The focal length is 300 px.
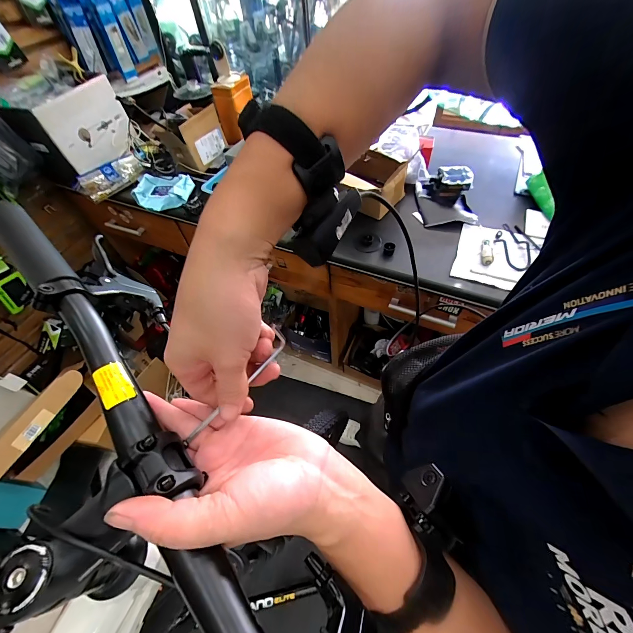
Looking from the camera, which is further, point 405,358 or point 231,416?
point 405,358

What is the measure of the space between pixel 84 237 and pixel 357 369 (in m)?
1.36

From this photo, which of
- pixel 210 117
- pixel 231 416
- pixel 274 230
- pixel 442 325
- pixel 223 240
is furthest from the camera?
pixel 210 117

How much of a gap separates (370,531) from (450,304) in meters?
0.70

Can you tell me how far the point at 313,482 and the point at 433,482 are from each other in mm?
99

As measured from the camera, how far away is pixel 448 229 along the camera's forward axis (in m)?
0.85

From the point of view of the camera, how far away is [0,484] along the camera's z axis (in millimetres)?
1159

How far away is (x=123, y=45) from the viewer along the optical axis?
45.47 inches

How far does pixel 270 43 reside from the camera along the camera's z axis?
1.67 meters

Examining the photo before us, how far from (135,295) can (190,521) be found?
208 mm

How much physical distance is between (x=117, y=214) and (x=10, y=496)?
120.3cm

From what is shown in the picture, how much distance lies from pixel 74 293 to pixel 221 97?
1029 mm

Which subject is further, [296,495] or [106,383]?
[106,383]

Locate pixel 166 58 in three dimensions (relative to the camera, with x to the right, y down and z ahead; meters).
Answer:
(-0.707, -1.213, 1.413)

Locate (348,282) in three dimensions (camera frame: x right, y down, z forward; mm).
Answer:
(95, -103, 902)

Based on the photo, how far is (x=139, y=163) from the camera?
3.544 feet

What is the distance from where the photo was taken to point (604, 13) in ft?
0.66

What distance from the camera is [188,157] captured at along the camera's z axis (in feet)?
3.27

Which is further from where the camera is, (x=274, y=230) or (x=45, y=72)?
(x=45, y=72)

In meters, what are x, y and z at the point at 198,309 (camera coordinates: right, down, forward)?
(-0.070, -0.004, 0.178)

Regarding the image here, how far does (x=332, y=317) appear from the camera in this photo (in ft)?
3.74

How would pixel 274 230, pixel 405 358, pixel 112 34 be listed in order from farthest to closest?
pixel 112 34 → pixel 405 358 → pixel 274 230

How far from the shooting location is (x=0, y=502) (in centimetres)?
117.9
